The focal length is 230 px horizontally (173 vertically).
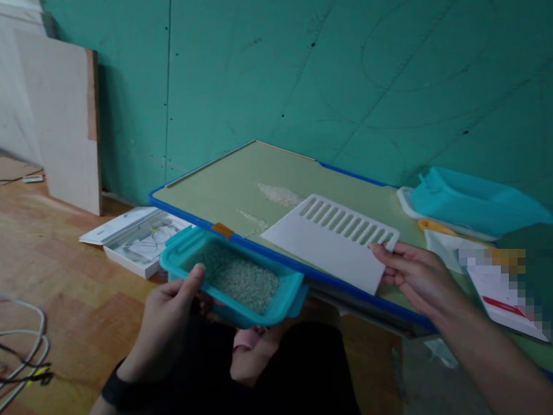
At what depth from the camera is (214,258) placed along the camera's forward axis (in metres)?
0.405

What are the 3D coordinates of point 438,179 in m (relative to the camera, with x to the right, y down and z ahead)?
(0.340, -0.084, 0.532)

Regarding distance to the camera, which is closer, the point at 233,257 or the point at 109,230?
the point at 233,257

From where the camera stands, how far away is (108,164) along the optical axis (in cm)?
107.0

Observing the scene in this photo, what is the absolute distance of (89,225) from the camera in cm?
105.9

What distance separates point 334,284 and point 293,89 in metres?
0.573

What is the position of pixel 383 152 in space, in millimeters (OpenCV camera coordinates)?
(273, -193, 614)

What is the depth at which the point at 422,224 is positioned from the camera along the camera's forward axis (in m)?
0.530

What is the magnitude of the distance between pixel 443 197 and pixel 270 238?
394 mm

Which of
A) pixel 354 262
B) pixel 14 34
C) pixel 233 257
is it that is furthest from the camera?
pixel 14 34

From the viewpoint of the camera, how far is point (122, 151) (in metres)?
0.949

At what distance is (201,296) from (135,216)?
38.77 inches

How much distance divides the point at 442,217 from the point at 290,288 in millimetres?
391

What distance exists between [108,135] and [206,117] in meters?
0.605

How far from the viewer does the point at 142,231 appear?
1.006 meters

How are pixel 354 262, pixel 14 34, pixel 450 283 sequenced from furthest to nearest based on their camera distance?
pixel 14 34 > pixel 354 262 > pixel 450 283

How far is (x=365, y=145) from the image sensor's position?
2.004 ft

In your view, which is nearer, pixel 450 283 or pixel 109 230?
pixel 450 283

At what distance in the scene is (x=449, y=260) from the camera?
1.497 feet

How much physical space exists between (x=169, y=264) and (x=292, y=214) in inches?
7.71

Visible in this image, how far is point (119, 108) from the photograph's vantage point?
2.528ft

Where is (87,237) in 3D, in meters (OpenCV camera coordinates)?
(-0.874, 0.186, 0.958)
